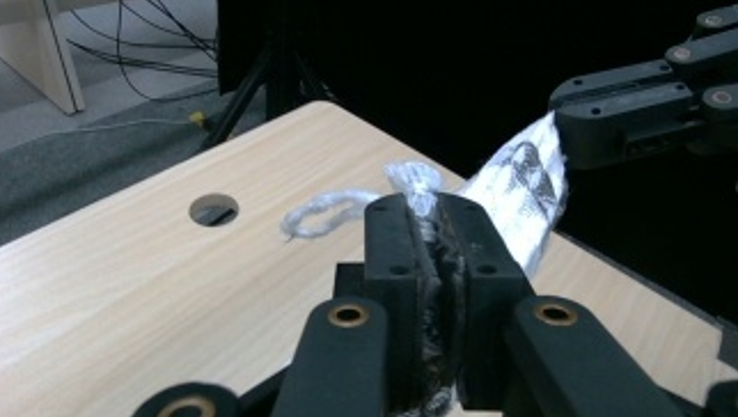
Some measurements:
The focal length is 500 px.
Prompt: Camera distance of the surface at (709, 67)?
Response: 16.3 cm

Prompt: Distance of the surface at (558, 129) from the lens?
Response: 16.1 cm

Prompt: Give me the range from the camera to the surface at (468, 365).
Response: 7.6 cm

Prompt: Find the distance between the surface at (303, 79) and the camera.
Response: 149.3 cm

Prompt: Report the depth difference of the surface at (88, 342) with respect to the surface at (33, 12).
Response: -97.9 cm

